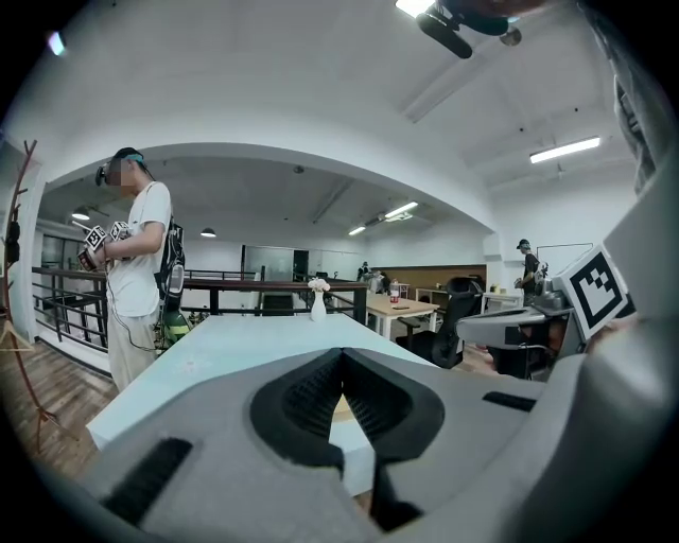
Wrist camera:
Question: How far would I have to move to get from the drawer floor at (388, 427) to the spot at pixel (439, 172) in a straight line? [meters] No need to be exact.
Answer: Drawer floor not found

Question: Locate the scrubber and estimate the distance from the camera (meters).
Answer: Not in view

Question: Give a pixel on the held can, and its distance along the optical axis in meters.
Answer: Not visible

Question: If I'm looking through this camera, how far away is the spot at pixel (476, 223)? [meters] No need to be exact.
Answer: 2.5 metres

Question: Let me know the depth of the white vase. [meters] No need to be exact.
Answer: 1.0 metres

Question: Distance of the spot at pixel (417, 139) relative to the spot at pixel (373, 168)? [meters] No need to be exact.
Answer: 1.2 metres

